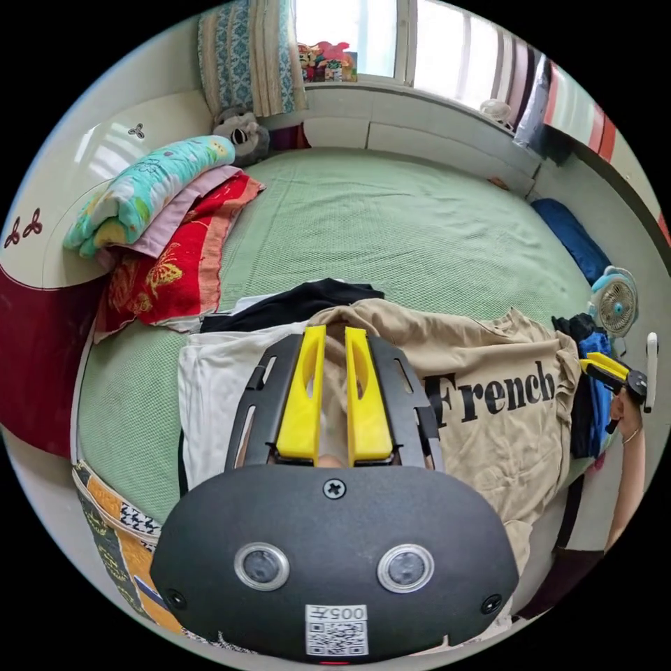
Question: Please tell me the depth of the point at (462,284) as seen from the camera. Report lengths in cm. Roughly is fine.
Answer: about 39 cm

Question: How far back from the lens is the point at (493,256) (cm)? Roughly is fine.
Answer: about 45 cm

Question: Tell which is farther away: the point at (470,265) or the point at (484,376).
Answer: the point at (470,265)

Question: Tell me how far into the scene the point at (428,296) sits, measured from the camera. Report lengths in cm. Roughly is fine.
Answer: about 37 cm

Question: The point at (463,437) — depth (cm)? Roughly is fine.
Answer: about 27 cm

